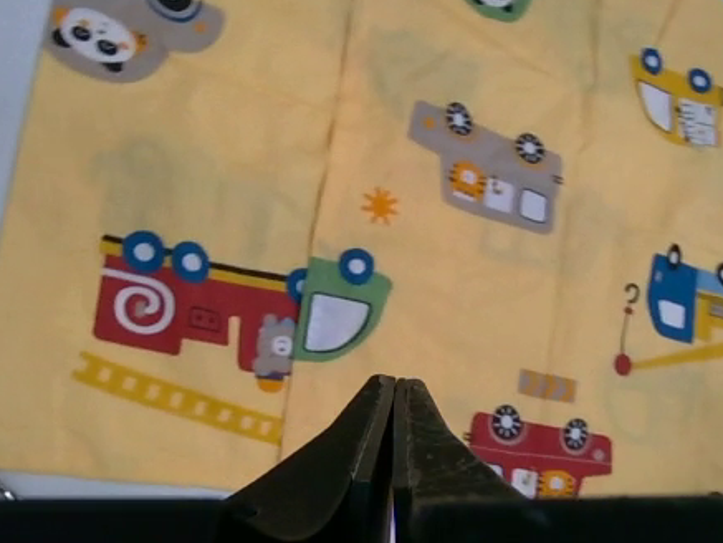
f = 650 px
Query: Seen from the camera, which is farther off, the surface at (x=366, y=40) or the surface at (x=57, y=338)?
Result: The surface at (x=366, y=40)
Query: Seen from the camera, which is farther off, the surface at (x=217, y=432) or the surface at (x=407, y=250)?
Result: The surface at (x=407, y=250)
Query: Seen from the camera, which is farther off, the surface at (x=230, y=174) or the surface at (x=682, y=81)?
Result: The surface at (x=682, y=81)
Query: How far does the camera sit from the surface at (x=174, y=235)?
Result: 11.7 inches
